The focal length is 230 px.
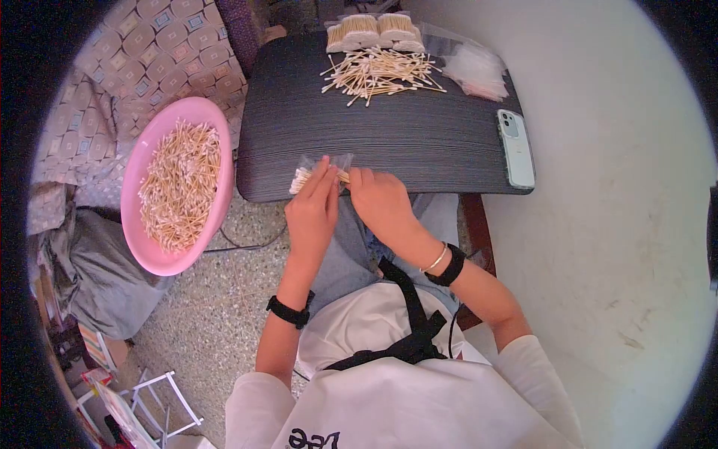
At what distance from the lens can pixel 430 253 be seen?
0.946 feet

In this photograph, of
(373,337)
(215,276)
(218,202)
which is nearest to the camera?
(218,202)

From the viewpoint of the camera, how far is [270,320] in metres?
0.30

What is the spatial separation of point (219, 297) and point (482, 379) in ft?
3.18

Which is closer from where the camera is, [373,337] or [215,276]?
[373,337]

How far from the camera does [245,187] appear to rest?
33.2 cm

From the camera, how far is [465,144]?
0.37m

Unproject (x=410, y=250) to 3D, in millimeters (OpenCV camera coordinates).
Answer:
(44, 16, 293)

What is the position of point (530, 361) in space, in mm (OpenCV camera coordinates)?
(192, 154, 207)

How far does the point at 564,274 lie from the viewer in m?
0.41

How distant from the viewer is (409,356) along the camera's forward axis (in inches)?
12.95

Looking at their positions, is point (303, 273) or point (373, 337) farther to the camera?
point (373, 337)

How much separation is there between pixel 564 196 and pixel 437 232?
30.1cm

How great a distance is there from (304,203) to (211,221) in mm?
165

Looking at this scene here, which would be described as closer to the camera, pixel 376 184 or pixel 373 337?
pixel 376 184

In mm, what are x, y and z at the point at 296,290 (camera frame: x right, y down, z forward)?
(-112, 74, 303)

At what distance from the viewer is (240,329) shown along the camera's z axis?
78.5 centimetres

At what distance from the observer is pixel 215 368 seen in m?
0.76

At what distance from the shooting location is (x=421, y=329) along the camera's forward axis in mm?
363

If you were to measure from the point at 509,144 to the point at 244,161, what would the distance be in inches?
19.41

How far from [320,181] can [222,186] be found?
0.16m

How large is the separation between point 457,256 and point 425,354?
17.4 centimetres

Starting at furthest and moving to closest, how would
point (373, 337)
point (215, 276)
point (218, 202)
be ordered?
point (215, 276)
point (373, 337)
point (218, 202)
